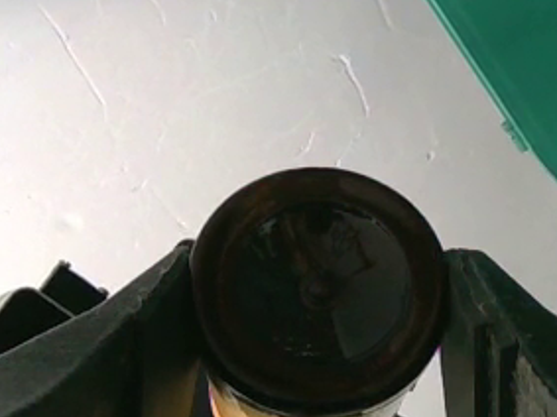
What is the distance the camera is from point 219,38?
0.669 metres

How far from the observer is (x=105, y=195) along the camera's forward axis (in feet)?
2.261

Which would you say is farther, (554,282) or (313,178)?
(554,282)

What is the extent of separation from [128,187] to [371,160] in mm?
214

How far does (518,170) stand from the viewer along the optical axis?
70.9 cm

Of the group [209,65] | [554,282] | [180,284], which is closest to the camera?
[180,284]

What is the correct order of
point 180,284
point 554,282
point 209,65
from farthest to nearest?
point 554,282 → point 209,65 → point 180,284

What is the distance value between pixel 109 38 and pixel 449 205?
1.099 ft

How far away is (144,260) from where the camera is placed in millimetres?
701

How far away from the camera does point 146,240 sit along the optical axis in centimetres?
69.9

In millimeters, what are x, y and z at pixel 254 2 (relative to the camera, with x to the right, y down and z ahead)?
(-19, -177, 665)

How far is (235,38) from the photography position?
66.9 centimetres

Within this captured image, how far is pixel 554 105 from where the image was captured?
1.285 ft

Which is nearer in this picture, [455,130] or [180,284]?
[180,284]

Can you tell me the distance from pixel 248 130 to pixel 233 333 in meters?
0.564

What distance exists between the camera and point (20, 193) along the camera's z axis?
684mm

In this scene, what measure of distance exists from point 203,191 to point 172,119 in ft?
0.226

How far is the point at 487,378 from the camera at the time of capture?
9.6cm

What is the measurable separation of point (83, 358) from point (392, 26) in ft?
2.046

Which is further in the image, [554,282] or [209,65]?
[554,282]

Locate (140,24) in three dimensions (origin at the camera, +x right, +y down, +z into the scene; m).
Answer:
(-0.115, -0.156, 0.663)

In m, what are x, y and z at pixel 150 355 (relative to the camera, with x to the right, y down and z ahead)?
(-0.016, 0.018, 0.102)
